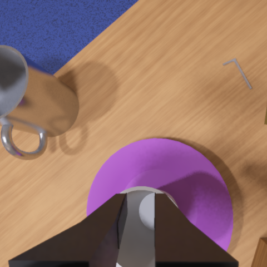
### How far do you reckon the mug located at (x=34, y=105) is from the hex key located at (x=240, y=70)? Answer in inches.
Just about 9.9 in.

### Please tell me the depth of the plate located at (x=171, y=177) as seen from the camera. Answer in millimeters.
Estimated at 267 mm.

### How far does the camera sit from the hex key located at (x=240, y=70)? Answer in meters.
Its depth is about 0.268 m.

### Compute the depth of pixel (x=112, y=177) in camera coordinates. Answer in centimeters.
Roughly 27.6 cm from the viewpoint.

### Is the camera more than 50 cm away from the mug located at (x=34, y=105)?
No.

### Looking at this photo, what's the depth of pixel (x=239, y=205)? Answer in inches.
9.6 in.

